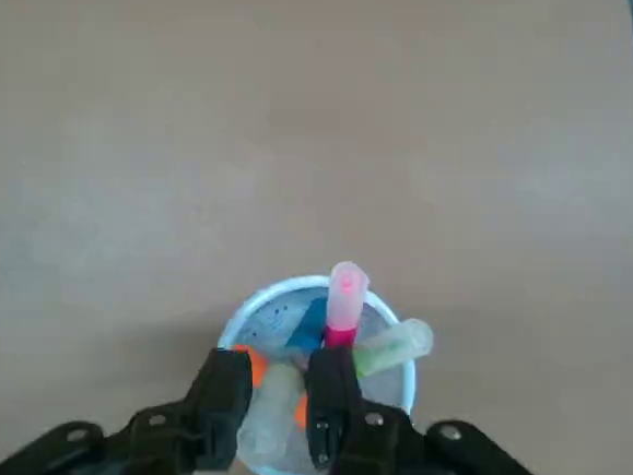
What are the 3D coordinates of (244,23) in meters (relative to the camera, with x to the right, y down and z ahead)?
(-0.050, -0.148, 0.290)

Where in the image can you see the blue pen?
(306,327)

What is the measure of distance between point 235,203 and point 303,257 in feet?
0.187

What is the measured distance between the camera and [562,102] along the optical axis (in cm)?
33.4

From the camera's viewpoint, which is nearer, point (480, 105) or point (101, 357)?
point (101, 357)

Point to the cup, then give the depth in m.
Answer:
(411,382), 0.187 m

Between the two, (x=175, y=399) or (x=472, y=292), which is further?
(x=472, y=292)

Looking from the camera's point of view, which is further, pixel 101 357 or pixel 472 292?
pixel 472 292

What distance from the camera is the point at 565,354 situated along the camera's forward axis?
314 millimetres

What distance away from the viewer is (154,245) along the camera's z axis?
264 millimetres

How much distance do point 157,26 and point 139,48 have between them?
2.0cm

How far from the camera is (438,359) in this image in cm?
29.4

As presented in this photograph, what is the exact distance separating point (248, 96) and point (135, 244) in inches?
4.83

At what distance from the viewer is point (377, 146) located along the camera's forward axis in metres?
0.300

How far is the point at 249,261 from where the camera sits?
0.275 metres

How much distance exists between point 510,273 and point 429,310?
0.069 m

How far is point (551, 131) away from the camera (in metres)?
0.329

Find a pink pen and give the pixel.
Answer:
[346, 300]

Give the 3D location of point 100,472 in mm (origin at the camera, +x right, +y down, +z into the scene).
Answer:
(-48, 52, 92)

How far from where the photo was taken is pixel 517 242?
314 millimetres
